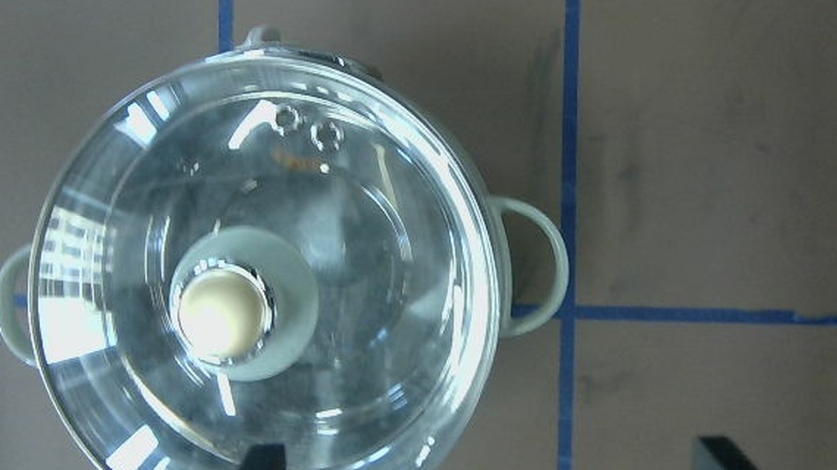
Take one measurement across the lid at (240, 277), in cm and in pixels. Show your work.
Physical size ≈ 24.2 cm
Opposite edges: (75, 155), (456, 437)
Apparent size = sqrt((456 - 75)^2 + (437 - 155)^2) = 474 px
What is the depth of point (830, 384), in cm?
46.4
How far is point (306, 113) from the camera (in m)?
0.37
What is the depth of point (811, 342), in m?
0.46
